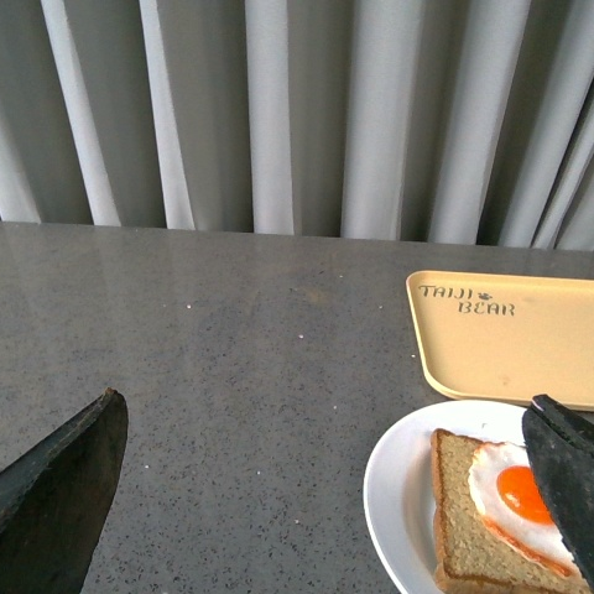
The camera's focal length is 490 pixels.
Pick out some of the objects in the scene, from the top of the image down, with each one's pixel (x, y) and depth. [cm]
1. white plate: [399, 504]; 32.7 cm
2. bread slice: [472, 559]; 27.7 cm

